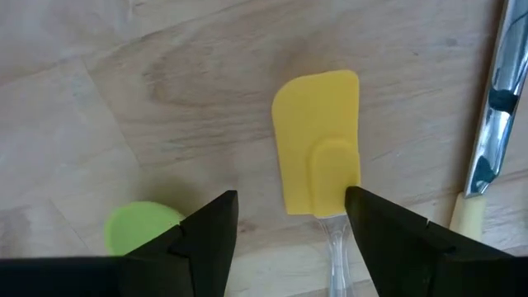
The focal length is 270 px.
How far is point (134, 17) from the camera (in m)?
0.073
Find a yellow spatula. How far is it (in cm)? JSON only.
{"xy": [316, 102], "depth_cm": 7.8}
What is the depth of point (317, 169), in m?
0.087
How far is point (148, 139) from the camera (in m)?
0.089
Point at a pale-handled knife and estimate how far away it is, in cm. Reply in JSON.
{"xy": [468, 219], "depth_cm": 10.1}
